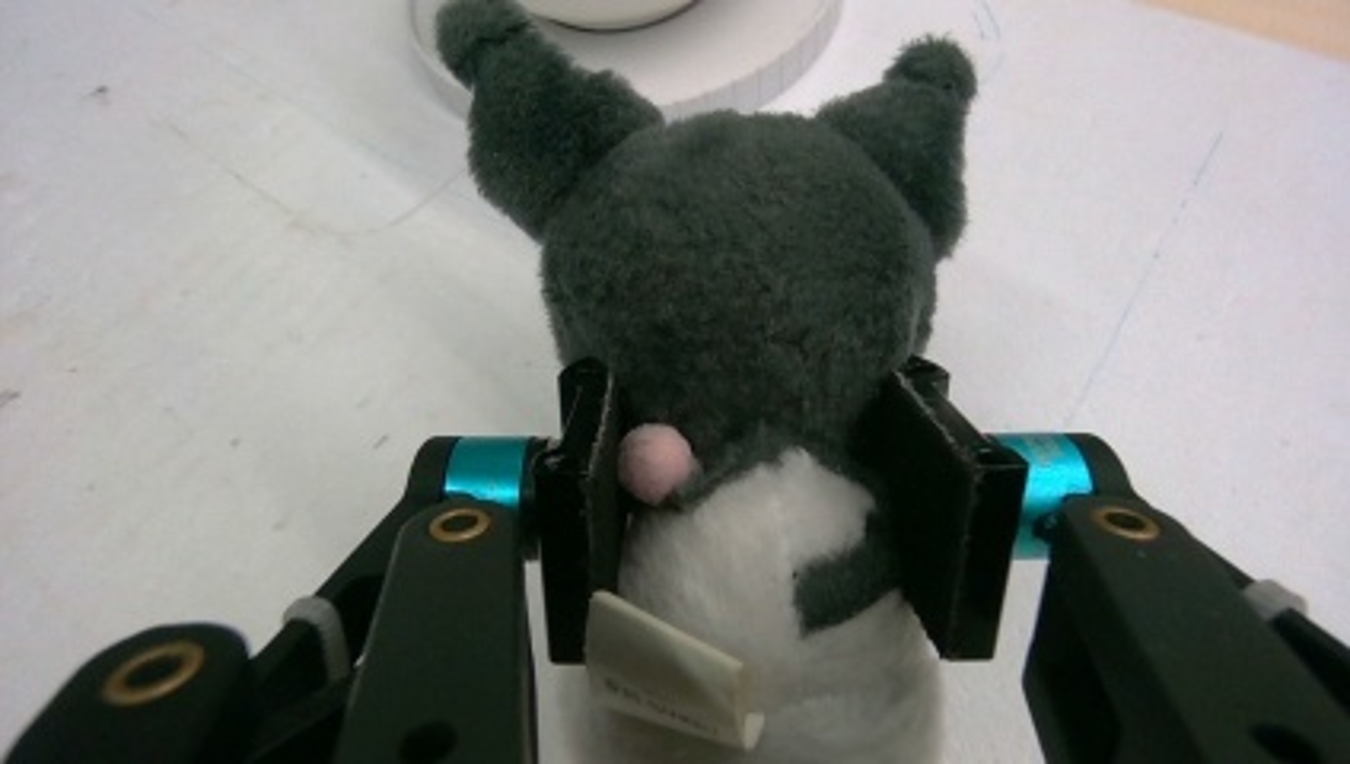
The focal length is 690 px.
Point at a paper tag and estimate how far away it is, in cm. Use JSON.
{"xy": [667, 679], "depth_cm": 6.9}
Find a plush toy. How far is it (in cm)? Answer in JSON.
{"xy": [746, 233], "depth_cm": 7.4}
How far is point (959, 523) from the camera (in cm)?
7.1
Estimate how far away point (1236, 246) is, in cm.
19.5
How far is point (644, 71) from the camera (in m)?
0.233
